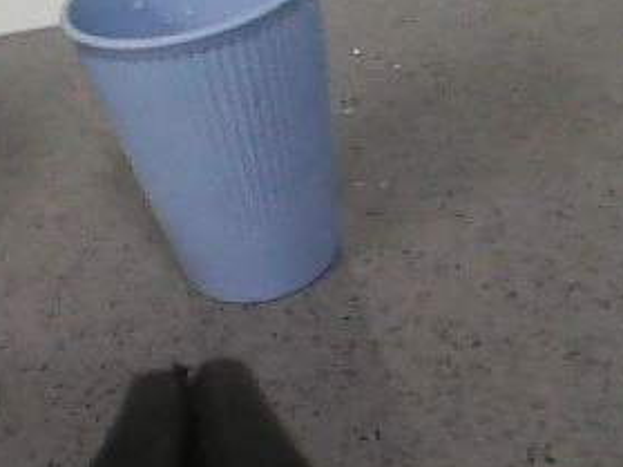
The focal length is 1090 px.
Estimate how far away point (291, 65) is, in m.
0.313
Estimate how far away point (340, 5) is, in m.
0.540
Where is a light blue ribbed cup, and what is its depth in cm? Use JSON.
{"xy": [199, 39], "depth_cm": 29.5}
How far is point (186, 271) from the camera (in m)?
0.370
